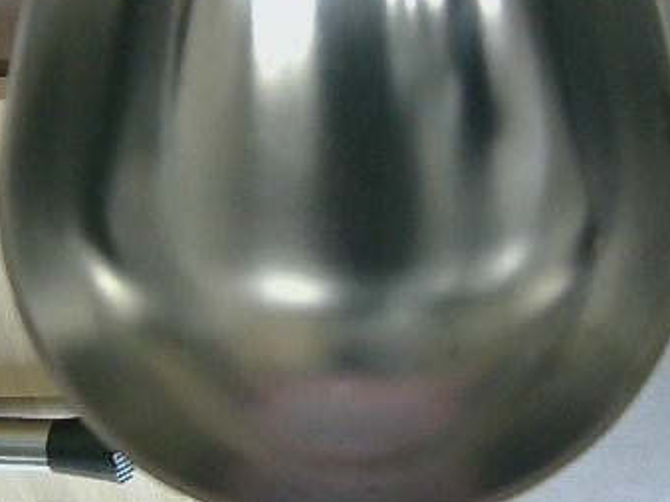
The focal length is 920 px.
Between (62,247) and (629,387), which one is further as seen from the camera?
(629,387)

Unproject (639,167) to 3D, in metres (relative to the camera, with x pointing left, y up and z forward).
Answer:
(-0.050, 0.014, 0.156)

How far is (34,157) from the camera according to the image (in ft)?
0.447

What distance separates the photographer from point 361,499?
0.408 feet

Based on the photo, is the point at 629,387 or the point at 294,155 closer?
the point at 294,155

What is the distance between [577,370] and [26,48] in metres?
0.099

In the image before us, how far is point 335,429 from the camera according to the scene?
0.416ft

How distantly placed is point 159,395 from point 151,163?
3.4cm

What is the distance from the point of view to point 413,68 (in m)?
0.133

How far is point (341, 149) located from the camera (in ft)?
0.426

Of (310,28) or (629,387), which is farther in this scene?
(629,387)

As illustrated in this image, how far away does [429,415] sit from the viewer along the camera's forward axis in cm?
13.0

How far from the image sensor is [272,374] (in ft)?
0.420

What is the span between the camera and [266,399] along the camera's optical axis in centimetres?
12.8

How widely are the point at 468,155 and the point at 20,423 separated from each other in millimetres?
339

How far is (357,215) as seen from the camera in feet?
0.424

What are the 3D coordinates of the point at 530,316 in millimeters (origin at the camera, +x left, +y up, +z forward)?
(-28, -10, 137)

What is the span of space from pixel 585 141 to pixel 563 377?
0.037 metres

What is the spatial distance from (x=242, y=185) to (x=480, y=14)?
44 mm

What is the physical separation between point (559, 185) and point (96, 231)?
7.0cm

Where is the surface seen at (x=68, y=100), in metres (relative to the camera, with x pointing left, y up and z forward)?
(0.040, 0.023, 0.135)
